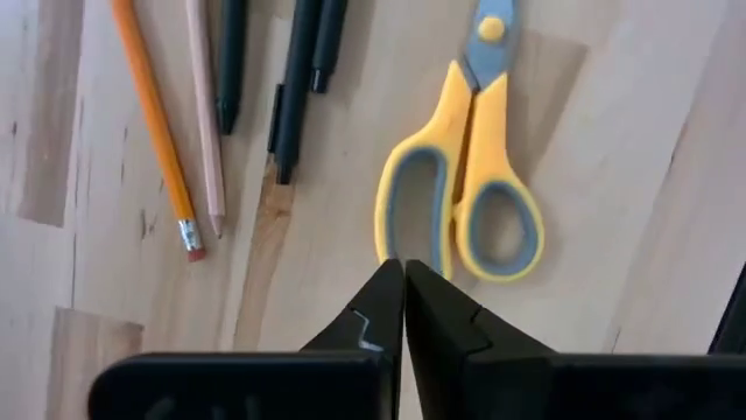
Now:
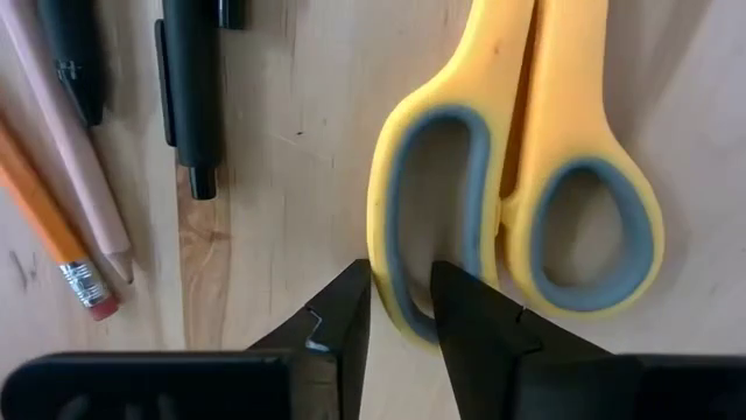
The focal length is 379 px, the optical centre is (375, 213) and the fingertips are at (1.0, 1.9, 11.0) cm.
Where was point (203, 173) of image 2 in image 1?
[286, 168]
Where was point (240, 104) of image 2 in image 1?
[312, 134]
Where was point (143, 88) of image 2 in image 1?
[258, 118]
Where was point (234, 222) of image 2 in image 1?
[294, 205]
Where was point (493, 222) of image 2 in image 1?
[448, 216]
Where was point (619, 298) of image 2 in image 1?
[519, 269]
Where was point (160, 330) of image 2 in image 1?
[228, 276]
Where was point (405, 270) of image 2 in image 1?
[394, 246]
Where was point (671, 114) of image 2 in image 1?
[547, 163]
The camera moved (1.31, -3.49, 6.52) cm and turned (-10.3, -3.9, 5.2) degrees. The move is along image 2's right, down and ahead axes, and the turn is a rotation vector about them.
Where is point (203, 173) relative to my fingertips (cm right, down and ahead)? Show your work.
Match in image 1: (286, 168)
Lens distortion: small
With the camera's turn undone = (286, 168) rotated by (10.3, 3.9, -5.2) degrees = (303, 105)
Disparity in x = 303 - 203 = 100 px
Pixels from centre = 303 - 375 = -72 px
Depth = (focal length * move right - pixels from centre * move ahead) / disparity = (379 * 1.31 - (-72) * 6.52) / 100 = (496.49 - (-469.44)) / 100 = 965.93 / 100 = 9.7 cm
Right of the camera = (x - centre x) * depth / focal length = (203 - 375) * 9.7 / 379 = -4.4 cm
Down from the camera = (y - centre y) * depth / focal length = (173 - 213) * 9.7 / 379 = -1.0 cm
From the fingertips = (right, down, depth) - fingertips = (-4.4, -1.0, 9.7) - (1.0, 1.9, 11.0) = (-5.4, -2.9, -1.3) cm
Is that point where the fingertips would close? no
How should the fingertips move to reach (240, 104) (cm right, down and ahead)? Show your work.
Match in image 1: (312, 134)
Lens distortion: small
With the camera's turn undone = (312, 134) rotated by (10.3, 3.9, -5.2) degrees = (325, 66)
Disparity in x = 325 - 240 = 85 px
Pixels from centre = 325 - 375 = -50 px
Depth = (focal length * move right - pixels from centre * move ahead) / disparity = (379 * 1.31 - (-50) * 6.52) / 85 = (496.49 - (-326)) / 85 = 822.49 / 85 = 9.7 cm
Right of the camera = (x - centre x) * depth / focal length = (240 - 375) * 9.7 / 379 = -3.5 cm
Down from the camera = (y - centre y) * depth / focal length = (104 - 213) * 9.7 / 379 = -2.8 cm
From the fingertips = (right, down, depth) - fingertips = (-3.5, -2.8, 9.7) - (1.0, 1.9, 11.0) = (-4.5, -4.7, -1.3) cm
Is that point where the fingertips would close? no
